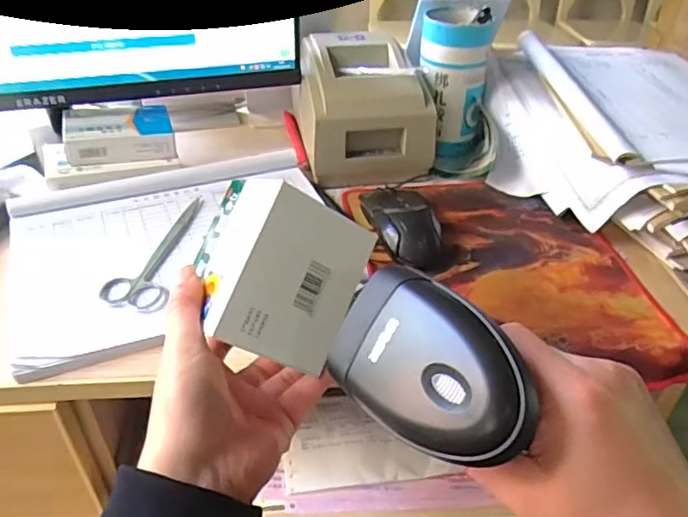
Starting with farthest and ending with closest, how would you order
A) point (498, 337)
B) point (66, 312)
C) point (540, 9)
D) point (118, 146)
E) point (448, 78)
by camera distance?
1. point (540, 9)
2. point (448, 78)
3. point (118, 146)
4. point (66, 312)
5. point (498, 337)

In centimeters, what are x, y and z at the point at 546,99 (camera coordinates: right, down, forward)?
(21.2, -16.7, 60.0)

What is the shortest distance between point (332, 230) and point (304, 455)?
0.237 meters

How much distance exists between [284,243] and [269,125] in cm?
45.1

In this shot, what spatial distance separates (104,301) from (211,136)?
32.3 cm

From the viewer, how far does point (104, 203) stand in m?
0.552

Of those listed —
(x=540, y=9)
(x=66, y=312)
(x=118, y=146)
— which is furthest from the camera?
(x=540, y=9)

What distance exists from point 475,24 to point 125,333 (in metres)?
0.471

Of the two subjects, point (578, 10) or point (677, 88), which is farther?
point (578, 10)

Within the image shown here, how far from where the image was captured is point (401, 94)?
582 millimetres

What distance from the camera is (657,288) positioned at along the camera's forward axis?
1.642 feet

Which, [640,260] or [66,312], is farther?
[640,260]

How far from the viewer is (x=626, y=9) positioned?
2.451 metres

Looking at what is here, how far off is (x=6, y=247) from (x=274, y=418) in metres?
0.321

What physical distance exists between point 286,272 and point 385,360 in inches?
3.57

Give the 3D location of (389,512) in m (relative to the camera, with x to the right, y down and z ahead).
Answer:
(0.036, 0.201, 0.454)

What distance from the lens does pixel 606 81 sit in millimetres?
622

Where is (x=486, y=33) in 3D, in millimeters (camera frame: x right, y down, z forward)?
(155, -243, 620)

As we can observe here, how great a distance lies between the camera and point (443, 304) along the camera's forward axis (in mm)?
262

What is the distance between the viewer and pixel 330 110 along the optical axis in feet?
1.855

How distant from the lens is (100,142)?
0.563 m

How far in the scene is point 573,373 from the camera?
0.820 ft

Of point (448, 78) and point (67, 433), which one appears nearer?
point (67, 433)
